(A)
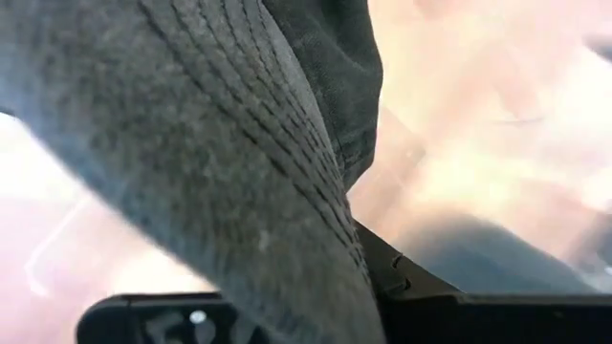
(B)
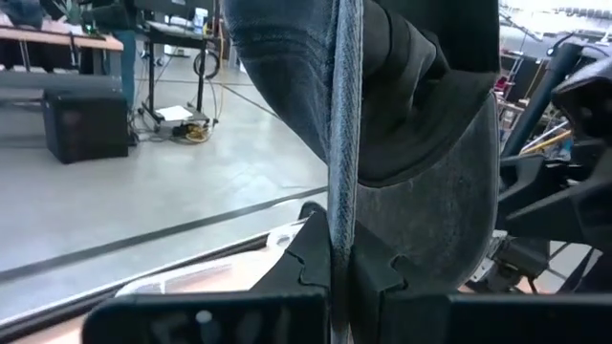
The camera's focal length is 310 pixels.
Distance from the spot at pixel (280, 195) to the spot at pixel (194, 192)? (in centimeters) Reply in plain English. Somewhere around 66.3 cm.
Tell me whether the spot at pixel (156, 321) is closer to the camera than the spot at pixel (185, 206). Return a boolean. true
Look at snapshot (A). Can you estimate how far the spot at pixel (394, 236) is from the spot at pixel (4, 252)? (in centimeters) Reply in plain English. Roughly 28.8 cm.
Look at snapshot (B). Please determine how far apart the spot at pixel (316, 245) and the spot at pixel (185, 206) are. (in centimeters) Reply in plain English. Roughly 207.4 cm in a straight line.
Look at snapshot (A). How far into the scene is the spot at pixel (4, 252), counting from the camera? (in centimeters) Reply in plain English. That's 18.8 cm.
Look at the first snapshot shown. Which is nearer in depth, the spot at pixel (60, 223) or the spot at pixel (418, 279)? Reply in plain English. The spot at pixel (418, 279) is closer.
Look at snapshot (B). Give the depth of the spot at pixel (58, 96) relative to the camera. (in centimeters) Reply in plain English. The spot at pixel (58, 96) sits about 196.4 cm away.
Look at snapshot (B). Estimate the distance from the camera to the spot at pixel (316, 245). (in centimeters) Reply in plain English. I'd estimate 8.0 cm.
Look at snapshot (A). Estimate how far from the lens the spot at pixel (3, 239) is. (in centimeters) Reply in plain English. About 18.7 cm from the camera.
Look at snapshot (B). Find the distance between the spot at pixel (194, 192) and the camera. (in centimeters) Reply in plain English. Roughly 216.1 cm.
